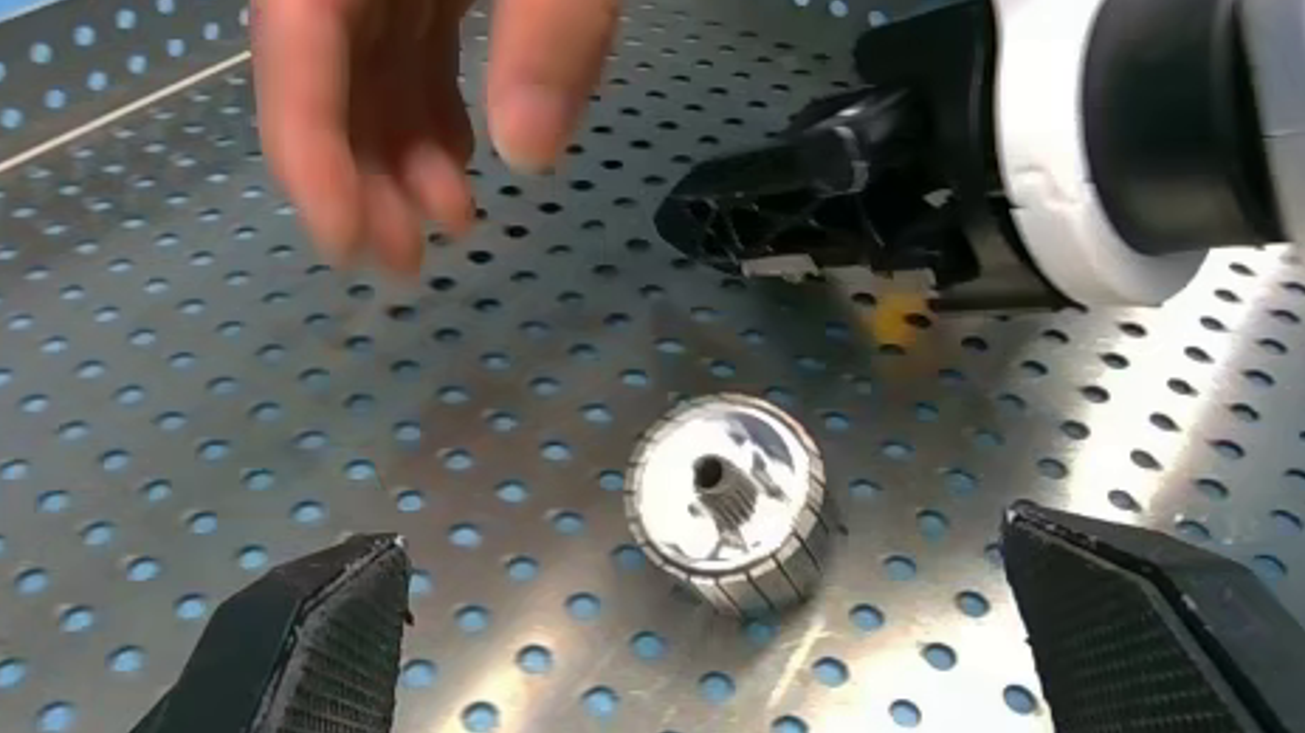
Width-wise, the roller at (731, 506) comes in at 3.9 centimetres.
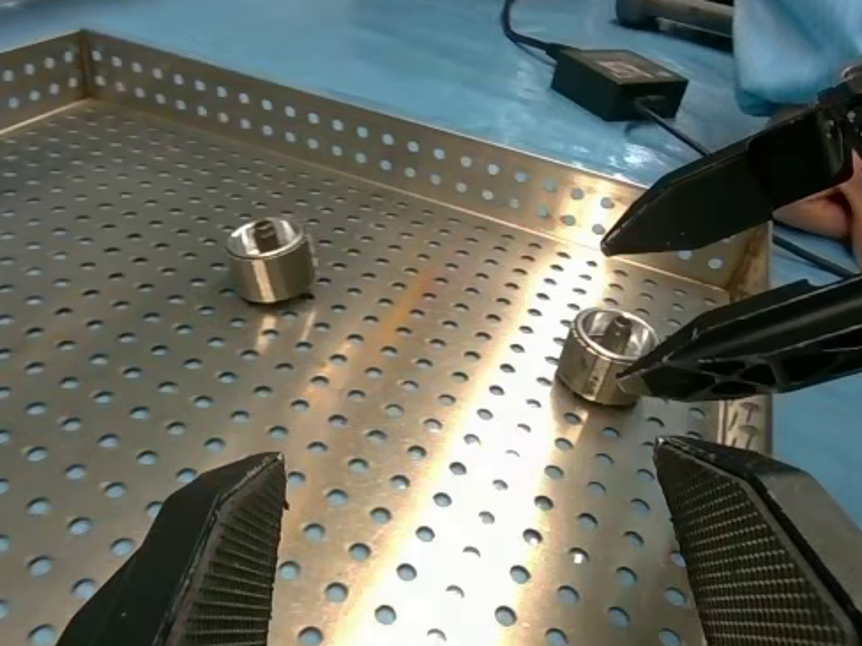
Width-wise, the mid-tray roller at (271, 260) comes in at 3.2 centimetres.
